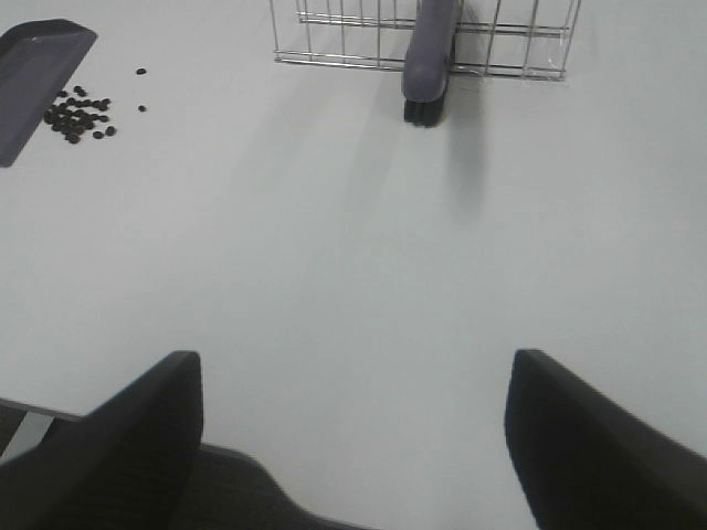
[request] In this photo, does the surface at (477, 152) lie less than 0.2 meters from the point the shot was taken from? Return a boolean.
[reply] false
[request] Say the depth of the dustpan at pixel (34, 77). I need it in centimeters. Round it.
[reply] I'd estimate 59 centimeters.
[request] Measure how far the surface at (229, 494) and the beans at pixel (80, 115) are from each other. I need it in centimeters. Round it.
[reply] Around 40 centimeters, point to point.
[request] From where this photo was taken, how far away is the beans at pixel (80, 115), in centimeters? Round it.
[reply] Somewhere near 55 centimeters.
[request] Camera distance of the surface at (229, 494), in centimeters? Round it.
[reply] The depth is 33 centimeters.
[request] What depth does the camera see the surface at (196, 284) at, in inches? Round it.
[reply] Around 16 inches.
